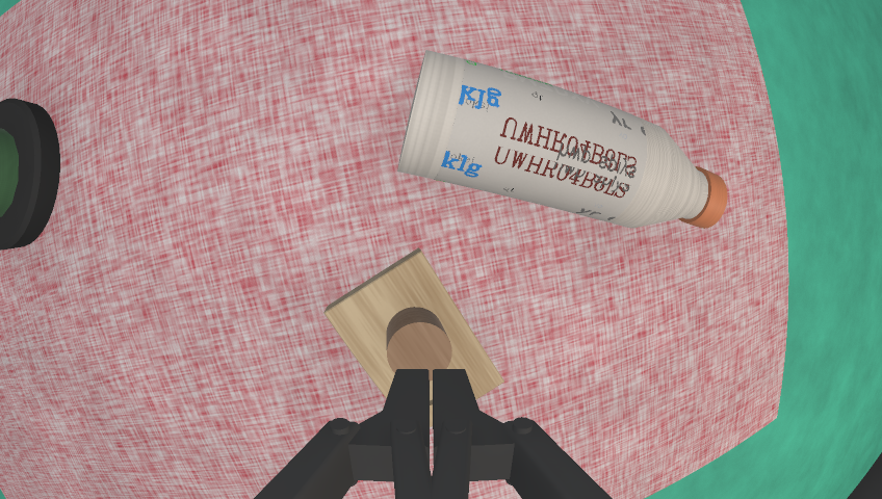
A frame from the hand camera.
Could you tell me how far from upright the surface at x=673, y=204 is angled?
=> Around 51°
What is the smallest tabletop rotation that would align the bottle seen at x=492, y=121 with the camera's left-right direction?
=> Around 12°
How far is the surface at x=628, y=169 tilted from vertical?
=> Around 78°
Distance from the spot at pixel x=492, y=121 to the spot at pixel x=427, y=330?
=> Around 81 mm
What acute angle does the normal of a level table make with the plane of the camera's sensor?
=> Around 80°
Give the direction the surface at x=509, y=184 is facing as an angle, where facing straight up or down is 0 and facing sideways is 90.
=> Around 62°
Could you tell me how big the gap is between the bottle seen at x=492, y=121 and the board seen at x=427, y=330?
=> Around 32 mm
